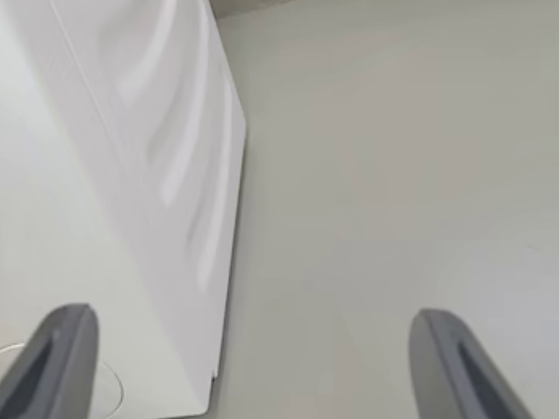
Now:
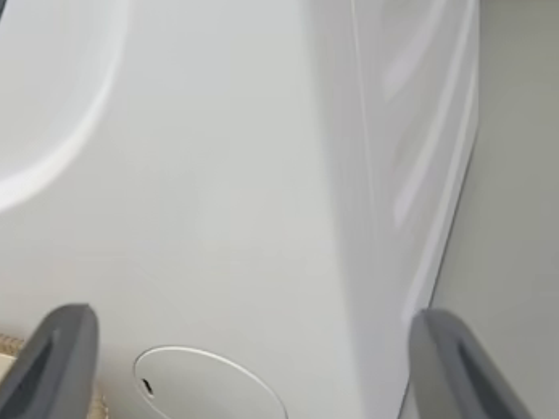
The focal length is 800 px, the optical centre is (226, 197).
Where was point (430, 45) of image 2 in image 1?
[165, 59]
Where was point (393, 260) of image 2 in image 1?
[170, 232]
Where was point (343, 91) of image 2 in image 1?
[73, 100]
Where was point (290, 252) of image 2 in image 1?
[70, 235]
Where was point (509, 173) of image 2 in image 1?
[279, 154]
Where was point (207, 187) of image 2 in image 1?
out of view
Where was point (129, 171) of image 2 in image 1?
out of view
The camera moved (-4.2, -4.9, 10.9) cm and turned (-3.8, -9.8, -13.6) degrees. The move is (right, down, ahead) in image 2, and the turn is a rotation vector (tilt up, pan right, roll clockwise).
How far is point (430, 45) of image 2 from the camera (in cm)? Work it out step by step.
Match in image 1: (165, 59)
Lens distortion: small
Corrected for the turn = (165, 59) rotated by (3.8, 9.8, 13.6) degrees = (342, 9)
Disparity in x = 342 - 430 = -88 px
Pixels from centre = 342 - 226 = 116 px
Depth = (focal length * move right - pixels from centre * move ahead) / disparity = (800 * (-4.2) - 116 * 10.9) / (-88) = (-3360 - 1264.4) / (-88) = -4624.4 / (-88) = 52.5 cm
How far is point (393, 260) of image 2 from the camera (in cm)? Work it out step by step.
Match in image 1: (170, 232)
Lens distortion: small
Corrected for the turn = (170, 232) rotated by (3.8, 9.8, 13.6) degrees = (306, 181)
Disparity in x = 306 - 393 = -87 px
Pixels from centre = 306 - 226 = 80 px
Depth = (focal length * move right - pixels from centre * move ahead) / disparity = (800 * (-4.2) - 80 * 10.9) / (-87) = (-3360 - 872) / (-87) = -4232 / (-87) = 48.6 cm
